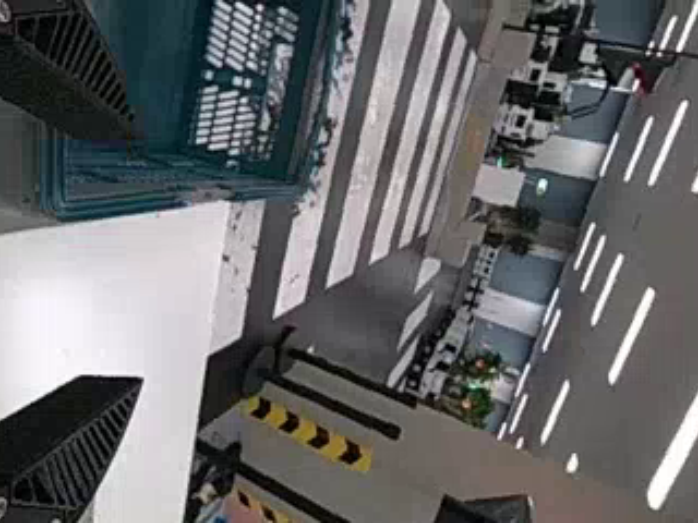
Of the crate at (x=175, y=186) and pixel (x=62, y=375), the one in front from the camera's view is the crate at (x=175, y=186).
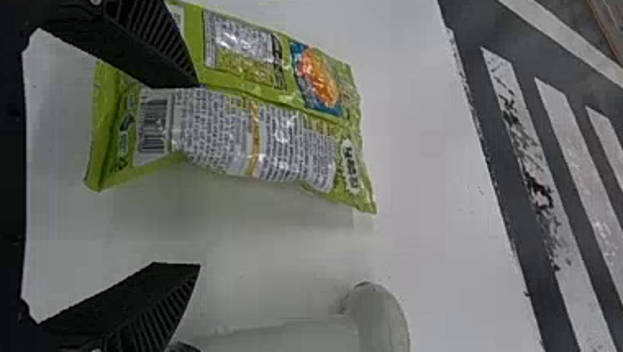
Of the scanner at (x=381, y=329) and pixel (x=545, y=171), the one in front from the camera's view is the scanner at (x=381, y=329).
